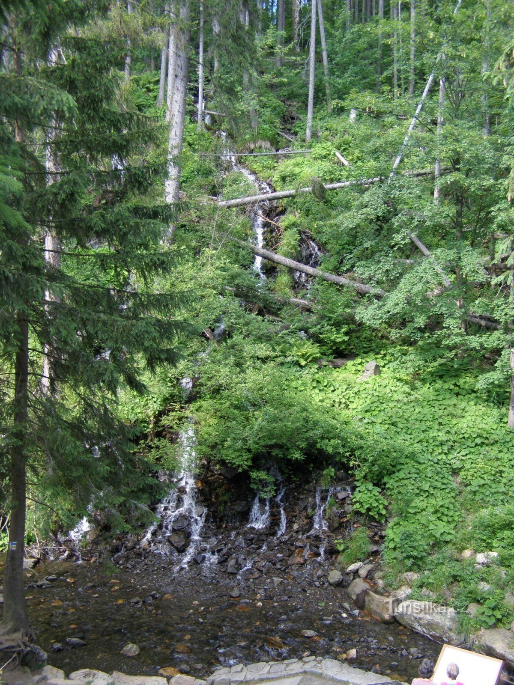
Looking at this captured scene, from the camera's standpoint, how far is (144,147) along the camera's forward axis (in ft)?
24.3

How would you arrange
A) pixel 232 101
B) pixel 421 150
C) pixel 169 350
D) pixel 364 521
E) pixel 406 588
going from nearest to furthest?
pixel 169 350 < pixel 406 588 < pixel 364 521 < pixel 421 150 < pixel 232 101

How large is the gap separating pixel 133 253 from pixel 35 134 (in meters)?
2.77

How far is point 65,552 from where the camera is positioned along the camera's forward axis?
1066 centimetres

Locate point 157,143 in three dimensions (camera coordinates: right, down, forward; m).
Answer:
(-1.42, -2.86, 7.47)

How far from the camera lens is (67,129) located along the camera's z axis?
6.93 metres

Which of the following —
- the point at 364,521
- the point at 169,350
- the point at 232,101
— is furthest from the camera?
the point at 232,101

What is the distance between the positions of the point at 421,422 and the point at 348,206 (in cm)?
657

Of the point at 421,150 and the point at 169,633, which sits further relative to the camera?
the point at 421,150

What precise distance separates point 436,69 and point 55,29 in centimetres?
935

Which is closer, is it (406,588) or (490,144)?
(406,588)

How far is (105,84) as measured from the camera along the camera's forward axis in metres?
6.90

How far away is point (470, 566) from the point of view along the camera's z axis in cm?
830

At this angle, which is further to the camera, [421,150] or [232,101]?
[232,101]

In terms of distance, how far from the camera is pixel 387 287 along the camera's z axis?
13.6 m

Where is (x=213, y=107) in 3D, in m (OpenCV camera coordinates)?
(-1.98, -10.80, 23.86)

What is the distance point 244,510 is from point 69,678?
17.3 ft

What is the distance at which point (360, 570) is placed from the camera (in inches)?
366

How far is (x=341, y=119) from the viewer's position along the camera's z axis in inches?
836

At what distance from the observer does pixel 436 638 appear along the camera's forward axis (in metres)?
7.81

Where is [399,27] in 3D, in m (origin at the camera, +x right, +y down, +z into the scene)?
(3.91, -8.66, 14.28)

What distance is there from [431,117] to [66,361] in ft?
35.2

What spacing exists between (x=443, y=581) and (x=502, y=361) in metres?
4.44
